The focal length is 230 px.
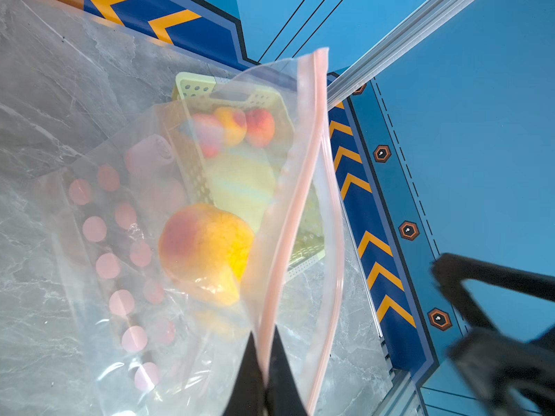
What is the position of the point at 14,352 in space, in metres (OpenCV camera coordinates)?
(-0.239, 0.123, 0.201)

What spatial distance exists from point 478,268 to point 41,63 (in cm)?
47.0

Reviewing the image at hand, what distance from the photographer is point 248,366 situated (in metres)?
0.072

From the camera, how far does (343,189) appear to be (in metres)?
0.718

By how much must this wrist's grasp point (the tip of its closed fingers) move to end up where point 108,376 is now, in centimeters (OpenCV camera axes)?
(-17.3, 11.8, 14.4)

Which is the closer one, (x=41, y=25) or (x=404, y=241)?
(x=41, y=25)

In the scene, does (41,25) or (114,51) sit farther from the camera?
(114,51)

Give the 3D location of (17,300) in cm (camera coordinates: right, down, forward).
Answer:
(-24.7, 8.3, 21.0)

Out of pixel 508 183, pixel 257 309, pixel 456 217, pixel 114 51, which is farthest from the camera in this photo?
pixel 456 217

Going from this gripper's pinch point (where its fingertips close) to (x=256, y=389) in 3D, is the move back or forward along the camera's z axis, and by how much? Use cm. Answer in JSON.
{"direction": "back", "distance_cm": 3.2}

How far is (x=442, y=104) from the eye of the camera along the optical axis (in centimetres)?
53.7

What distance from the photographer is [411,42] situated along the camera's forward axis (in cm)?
56.0

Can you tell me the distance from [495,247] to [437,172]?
17.6cm

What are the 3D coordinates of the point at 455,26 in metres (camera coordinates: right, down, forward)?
(0.380, -0.364, 0.512)

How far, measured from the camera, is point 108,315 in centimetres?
25.1

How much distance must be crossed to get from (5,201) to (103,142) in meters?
0.114

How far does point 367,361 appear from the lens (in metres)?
0.518

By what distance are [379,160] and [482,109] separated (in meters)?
0.217

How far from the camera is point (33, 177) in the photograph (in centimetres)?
23.9

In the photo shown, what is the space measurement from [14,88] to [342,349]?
62.5 cm

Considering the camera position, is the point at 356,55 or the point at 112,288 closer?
the point at 112,288

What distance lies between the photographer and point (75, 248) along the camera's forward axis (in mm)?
248

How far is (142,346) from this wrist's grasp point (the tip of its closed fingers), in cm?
24.3

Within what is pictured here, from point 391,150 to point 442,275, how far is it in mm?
546

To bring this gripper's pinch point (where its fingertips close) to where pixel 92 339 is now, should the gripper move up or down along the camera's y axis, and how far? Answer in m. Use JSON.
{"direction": "down", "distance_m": 0.081}

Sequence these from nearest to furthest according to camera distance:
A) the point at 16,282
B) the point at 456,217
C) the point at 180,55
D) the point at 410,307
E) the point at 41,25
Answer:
the point at 16,282
the point at 41,25
the point at 180,55
the point at 456,217
the point at 410,307

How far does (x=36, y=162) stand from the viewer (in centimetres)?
24.4
